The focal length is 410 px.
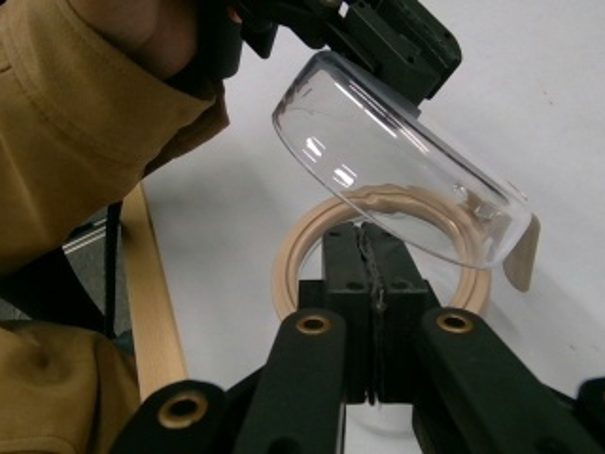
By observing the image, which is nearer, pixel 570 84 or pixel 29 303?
pixel 570 84

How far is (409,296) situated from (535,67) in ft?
1.153

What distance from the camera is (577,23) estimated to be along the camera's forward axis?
0.362m

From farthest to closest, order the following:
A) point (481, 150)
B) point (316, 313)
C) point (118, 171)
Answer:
point (481, 150), point (118, 171), point (316, 313)

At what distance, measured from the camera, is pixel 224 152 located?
373mm

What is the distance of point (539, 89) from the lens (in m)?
0.319

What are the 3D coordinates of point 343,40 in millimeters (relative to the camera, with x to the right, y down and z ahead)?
(15, -70, 153)

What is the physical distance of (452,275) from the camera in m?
0.239

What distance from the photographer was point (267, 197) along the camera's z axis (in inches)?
12.71

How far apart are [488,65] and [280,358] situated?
0.375m

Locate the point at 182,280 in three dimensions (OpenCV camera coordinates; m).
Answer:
(-0.084, 0.038, 0.294)

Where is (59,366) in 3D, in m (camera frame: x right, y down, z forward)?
(-0.157, 0.090, 0.272)

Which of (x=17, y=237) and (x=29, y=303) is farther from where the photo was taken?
(x=29, y=303)

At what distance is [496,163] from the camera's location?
28.3 cm

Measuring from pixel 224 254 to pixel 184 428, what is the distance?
0.249 m

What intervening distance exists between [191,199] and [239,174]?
0.044 metres

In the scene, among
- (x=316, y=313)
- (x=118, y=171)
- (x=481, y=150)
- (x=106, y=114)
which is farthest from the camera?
(x=481, y=150)

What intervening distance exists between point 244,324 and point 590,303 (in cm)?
19.5

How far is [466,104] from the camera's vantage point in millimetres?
330

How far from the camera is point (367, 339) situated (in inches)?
3.00

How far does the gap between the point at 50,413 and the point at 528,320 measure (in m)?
0.266

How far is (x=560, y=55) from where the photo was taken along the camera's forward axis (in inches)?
13.34

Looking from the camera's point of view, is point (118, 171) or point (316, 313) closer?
point (316, 313)
